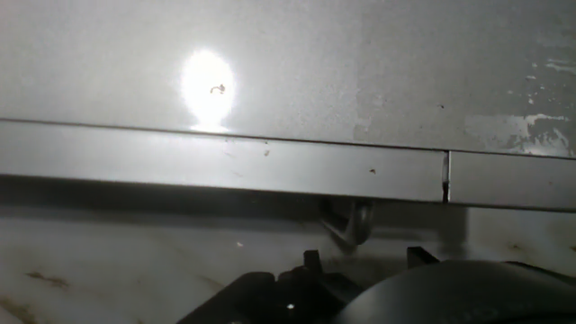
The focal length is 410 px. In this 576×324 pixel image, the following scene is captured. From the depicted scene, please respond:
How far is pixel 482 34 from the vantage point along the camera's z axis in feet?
0.61

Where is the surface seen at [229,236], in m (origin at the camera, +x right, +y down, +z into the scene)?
(-0.069, 0.078, 0.439)

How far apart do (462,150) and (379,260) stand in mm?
286

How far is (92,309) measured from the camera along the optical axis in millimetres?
427

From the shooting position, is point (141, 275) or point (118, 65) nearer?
point (118, 65)

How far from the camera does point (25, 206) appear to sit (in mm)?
428

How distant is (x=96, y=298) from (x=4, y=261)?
103 millimetres

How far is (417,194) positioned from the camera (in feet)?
0.60

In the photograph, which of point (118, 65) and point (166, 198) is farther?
point (166, 198)

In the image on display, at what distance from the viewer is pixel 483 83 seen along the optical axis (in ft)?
0.61

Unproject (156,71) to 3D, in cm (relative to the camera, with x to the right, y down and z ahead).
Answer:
(-6.0, -4.0, 17.8)

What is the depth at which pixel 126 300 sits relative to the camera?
1.410 ft

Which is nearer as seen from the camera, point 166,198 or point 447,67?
point 447,67

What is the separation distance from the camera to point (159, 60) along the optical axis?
0.18m

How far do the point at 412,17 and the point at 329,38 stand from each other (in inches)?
1.54

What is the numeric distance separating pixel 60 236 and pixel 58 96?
0.31 meters

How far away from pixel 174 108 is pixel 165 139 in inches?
0.56

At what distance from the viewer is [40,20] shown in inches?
6.93

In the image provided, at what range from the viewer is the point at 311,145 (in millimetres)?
181

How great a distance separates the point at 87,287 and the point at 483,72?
423 mm

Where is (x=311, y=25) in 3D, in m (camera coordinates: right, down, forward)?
(0.008, -0.062, 0.182)
